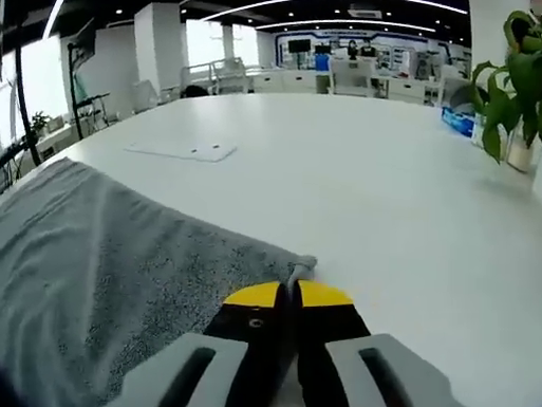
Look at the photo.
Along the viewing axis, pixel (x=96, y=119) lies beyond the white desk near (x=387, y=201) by 153.6 centimetres.
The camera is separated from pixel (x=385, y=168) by 23.9 centimetres.
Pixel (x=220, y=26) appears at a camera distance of 467.6 centimetres.
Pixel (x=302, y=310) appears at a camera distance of 8.5 centimetres.
